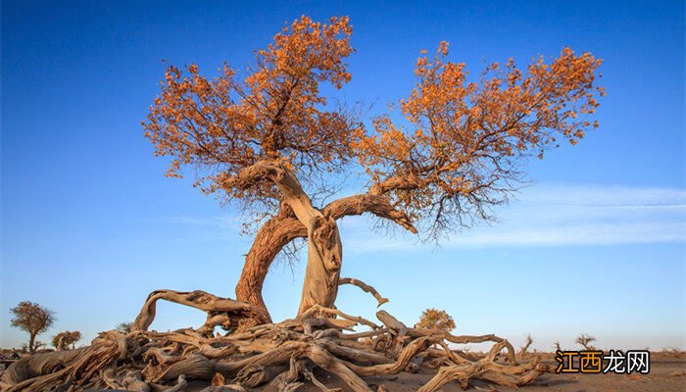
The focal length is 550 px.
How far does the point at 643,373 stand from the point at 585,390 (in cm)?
215

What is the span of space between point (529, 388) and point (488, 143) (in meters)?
8.48

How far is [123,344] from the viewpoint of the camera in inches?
331

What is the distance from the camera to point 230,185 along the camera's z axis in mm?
15281

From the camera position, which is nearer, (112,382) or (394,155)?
(112,382)

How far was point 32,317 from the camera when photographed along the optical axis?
2048 cm

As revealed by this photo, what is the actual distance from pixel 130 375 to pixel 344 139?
10869 mm

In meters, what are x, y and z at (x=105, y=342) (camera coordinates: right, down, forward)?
(-3.83, 2.36, 8.82)

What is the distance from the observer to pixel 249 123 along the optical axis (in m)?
15.8

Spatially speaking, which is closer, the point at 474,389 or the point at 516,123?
the point at 474,389

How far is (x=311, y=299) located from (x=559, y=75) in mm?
8939

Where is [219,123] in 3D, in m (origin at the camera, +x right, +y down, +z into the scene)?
(-3.63, -2.11, 16.02)

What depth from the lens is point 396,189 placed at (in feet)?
53.2

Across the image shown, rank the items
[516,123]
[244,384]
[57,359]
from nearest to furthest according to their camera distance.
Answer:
[244,384] → [57,359] → [516,123]

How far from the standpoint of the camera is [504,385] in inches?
326

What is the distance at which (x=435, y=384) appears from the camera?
22.4 ft

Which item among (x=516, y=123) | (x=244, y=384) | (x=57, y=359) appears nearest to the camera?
(x=244, y=384)

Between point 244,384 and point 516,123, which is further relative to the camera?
point 516,123

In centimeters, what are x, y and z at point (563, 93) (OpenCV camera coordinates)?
(604, -281, 1503)

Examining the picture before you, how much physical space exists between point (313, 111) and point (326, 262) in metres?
5.01

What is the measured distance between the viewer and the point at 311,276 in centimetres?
1365

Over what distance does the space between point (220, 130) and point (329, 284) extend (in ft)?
18.9

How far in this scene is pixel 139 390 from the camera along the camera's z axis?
6742 mm
